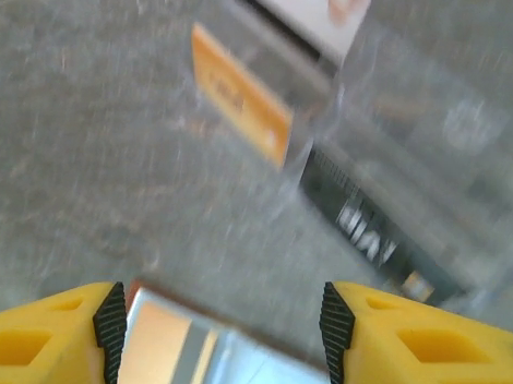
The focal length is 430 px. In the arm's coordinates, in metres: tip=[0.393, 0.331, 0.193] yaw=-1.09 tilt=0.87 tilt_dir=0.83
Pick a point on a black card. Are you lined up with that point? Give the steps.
Black card: pixel (370, 224)
Where the gripper would land if lowered vertically: (336, 295)
Gap right in the picture ≈ 0.026 m
Gap up in the picture ≈ 0.031 m
Picture right, in the arm's axes = (cos(yaw), sin(yaw)) = (cos(-1.09), sin(-1.09)) = (0.462, -0.887)
Picture up, in the arm's axes = (-sin(yaw), cos(yaw)) = (0.887, 0.462)
Move = gap right × picture right + gap up × picture up = 0.026 × (0.462, -0.887) + 0.031 × (0.887, 0.462) = (0.040, -0.009) m
Goal = tip + move = (0.393, 0.331) + (0.040, -0.009) = (0.433, 0.322) m
Distance to move = √(0.040² + (-0.009)²) = 0.041 m
Lined up (within 0.02 m)? 0.041 ≥ 0.02, so no
